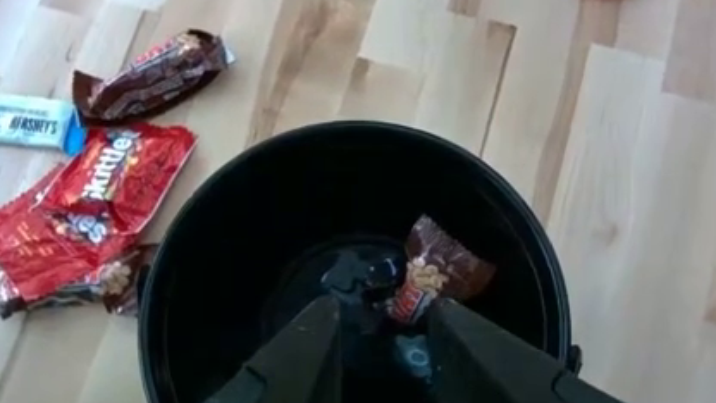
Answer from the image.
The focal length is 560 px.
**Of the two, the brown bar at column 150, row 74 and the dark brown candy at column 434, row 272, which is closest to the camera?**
The dark brown candy.

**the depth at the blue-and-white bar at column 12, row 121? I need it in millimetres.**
Approx. 336 millimeters.

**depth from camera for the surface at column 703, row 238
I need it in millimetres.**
Approx. 303 millimeters.

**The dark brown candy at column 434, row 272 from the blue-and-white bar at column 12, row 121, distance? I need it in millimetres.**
Approx. 276 millimeters.

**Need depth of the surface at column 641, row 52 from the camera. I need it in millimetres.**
Approx. 334 millimeters.

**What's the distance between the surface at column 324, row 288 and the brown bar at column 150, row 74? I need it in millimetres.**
Approx. 160 millimeters.

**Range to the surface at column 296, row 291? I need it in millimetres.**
Approx. 305 millimeters.

